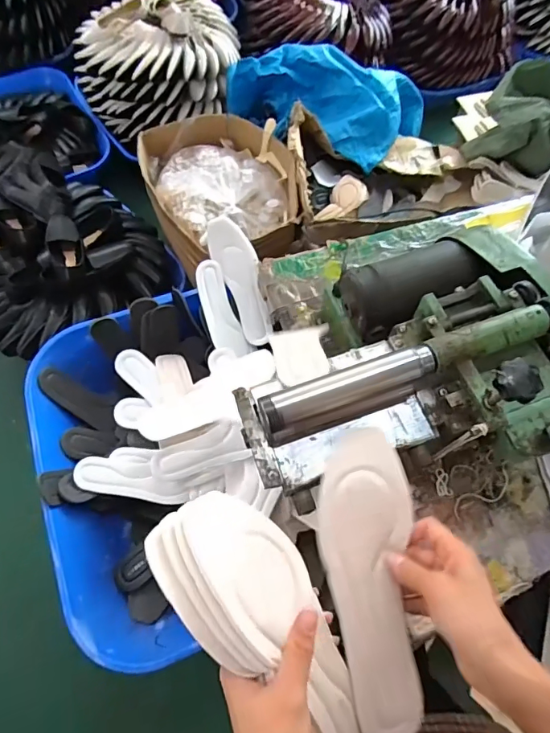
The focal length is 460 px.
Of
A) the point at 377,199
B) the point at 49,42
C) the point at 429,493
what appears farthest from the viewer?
the point at 49,42

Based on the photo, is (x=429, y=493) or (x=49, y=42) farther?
(x=49, y=42)

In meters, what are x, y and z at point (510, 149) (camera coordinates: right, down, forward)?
(0.618, -0.569, 1.203)

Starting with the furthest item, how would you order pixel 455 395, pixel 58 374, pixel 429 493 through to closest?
pixel 58 374 → pixel 429 493 → pixel 455 395

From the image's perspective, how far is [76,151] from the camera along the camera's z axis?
1.641m

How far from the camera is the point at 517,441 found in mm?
465

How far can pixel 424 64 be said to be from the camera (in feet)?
5.962

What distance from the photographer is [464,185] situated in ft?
4.591

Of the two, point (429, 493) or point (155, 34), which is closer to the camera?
point (429, 493)

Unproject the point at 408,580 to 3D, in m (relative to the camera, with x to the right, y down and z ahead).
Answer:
(0.109, 0.175, 0.374)

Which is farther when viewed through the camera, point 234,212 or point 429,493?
point 234,212

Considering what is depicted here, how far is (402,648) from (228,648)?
15.6 centimetres

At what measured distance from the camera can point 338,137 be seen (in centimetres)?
139.5

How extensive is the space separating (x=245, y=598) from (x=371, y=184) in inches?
51.47

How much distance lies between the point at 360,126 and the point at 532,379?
1151 mm

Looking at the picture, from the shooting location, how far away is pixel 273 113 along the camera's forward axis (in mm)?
1381

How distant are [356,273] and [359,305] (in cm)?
4.4

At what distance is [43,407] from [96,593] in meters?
0.323

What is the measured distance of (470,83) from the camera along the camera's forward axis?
5.996 feet

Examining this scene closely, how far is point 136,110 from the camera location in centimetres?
147.9

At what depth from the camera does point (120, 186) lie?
1.701 metres

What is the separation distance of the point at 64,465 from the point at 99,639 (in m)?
0.273

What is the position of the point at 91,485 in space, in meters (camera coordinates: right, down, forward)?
(-0.307, 0.200, 0.766)
